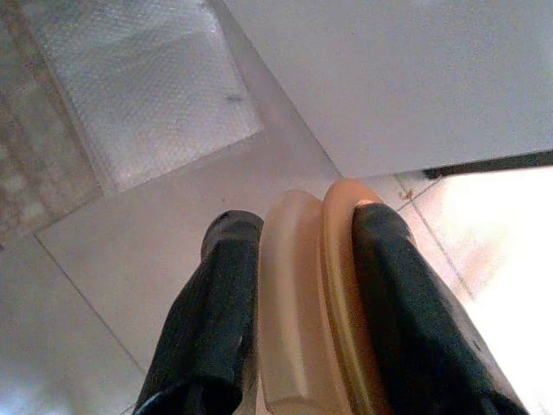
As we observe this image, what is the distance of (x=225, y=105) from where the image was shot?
24.27 inches

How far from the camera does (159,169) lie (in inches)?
23.75

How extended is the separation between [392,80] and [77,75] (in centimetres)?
51.6

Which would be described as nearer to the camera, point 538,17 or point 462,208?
point 538,17

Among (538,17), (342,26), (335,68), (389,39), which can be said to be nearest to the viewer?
(538,17)

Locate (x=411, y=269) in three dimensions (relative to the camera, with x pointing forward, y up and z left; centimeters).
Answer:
(6.3, -1.1, -2.4)

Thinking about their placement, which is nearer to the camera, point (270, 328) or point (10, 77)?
point (270, 328)

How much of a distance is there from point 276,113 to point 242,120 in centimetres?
6.3

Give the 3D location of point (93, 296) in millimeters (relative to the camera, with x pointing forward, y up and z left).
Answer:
(601, -155, 326)

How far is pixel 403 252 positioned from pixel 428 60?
0.27 meters

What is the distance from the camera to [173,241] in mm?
617

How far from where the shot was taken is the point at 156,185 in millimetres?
606

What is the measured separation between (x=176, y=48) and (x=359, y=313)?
63.6 cm

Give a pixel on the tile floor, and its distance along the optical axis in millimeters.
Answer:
(130, 260), 608 millimeters

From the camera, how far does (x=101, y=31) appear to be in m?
0.58

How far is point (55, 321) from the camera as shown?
0.59 m

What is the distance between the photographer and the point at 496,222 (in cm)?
72.4

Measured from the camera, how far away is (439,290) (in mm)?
61
